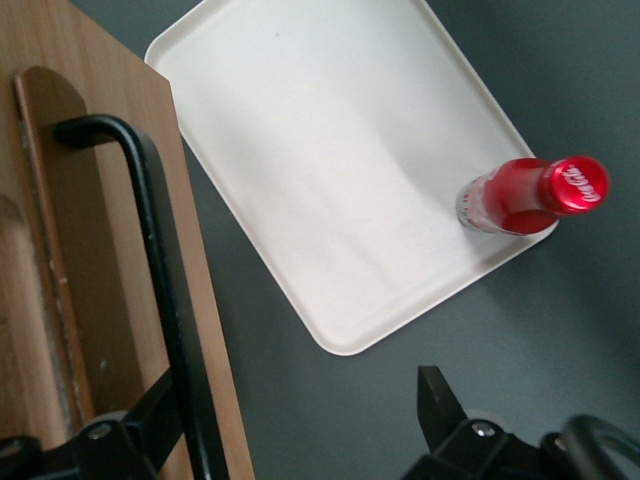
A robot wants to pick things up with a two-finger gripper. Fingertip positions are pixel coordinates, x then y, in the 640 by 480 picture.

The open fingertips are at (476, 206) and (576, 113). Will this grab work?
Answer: No

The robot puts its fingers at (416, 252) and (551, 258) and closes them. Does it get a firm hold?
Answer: No

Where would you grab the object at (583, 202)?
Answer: [[502, 236], [609, 147]]

